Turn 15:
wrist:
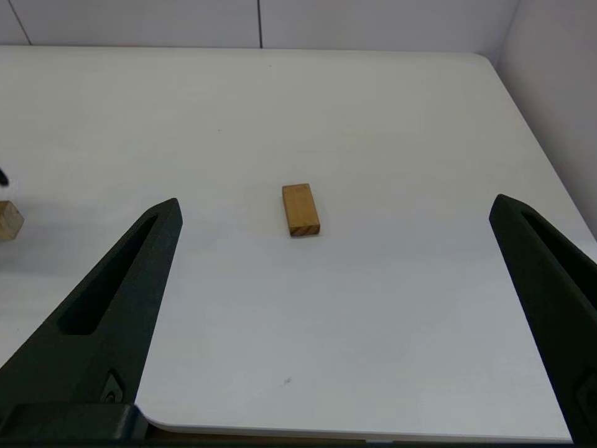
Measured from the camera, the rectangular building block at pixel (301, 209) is 40 centimeters away.
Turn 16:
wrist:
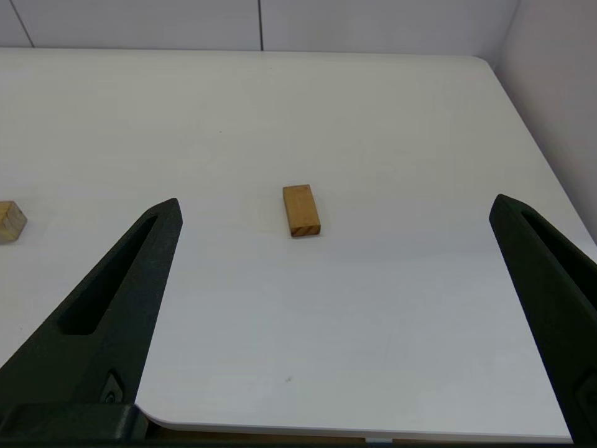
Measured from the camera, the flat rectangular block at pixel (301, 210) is 40 centimeters away.
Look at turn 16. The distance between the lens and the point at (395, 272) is 37 centimeters.
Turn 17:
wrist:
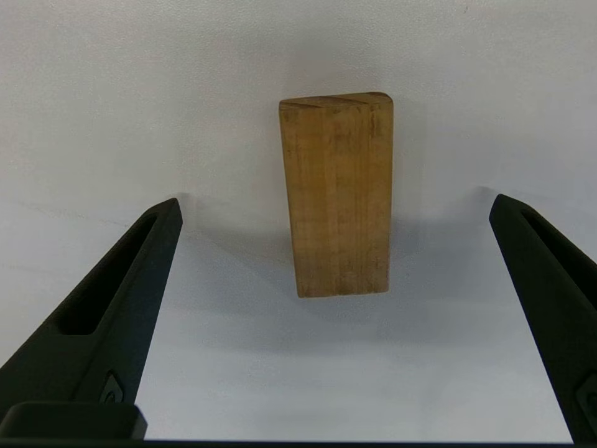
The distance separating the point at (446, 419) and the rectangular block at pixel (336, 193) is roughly 16 centimeters.
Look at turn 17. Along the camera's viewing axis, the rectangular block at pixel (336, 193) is 14 centimeters out.
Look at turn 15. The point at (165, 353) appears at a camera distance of 31 centimeters.
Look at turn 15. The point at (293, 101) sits 57 centimeters from the camera.
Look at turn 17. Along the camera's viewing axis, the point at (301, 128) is 13 centimeters out.
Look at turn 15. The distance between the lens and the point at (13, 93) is 58 centimeters.
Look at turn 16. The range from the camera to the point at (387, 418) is 28 centimeters.
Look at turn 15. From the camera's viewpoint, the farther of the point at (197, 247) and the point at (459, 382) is the point at (197, 247).
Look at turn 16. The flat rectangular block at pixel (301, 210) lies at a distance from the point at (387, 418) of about 20 centimeters.
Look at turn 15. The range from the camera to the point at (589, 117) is 46 centimeters.
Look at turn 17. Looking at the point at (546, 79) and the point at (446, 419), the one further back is the point at (446, 419).
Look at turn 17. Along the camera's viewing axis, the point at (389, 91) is 15 centimeters out.
